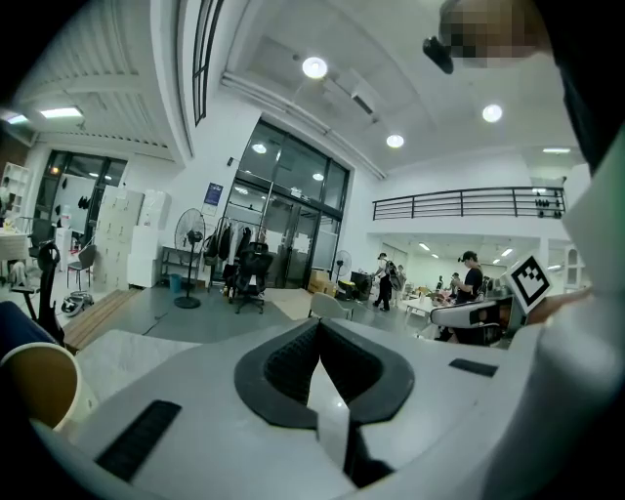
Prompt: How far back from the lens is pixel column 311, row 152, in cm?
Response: 436.6 centimeters

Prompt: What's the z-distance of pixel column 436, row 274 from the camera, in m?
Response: 5.279 meters

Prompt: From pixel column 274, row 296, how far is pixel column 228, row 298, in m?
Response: 1.068 meters

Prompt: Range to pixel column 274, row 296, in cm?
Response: 323.1 centimeters

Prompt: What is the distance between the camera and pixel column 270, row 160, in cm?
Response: 362.7 centimeters

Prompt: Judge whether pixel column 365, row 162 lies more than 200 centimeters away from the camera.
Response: Yes

